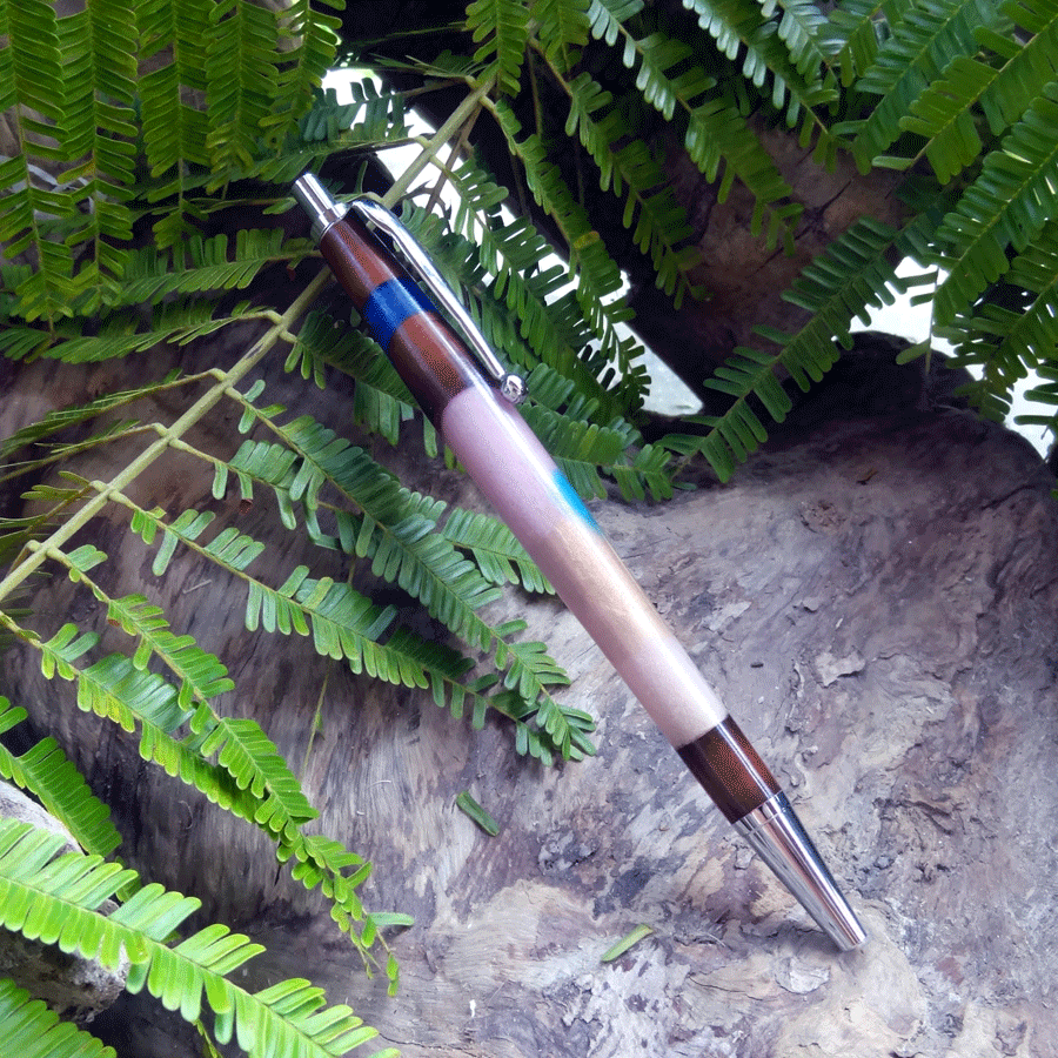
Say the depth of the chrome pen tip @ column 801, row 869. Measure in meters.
0.209 m, roughly.

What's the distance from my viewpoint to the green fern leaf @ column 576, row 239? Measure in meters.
The depth is 0.245 m.

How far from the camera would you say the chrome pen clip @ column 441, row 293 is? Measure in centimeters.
Looks like 22.4 cm.

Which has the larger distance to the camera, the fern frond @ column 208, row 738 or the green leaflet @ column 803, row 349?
The green leaflet sits farther back.

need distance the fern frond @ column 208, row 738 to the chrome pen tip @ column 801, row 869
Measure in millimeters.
About 84 mm.

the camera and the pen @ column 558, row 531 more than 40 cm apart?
no

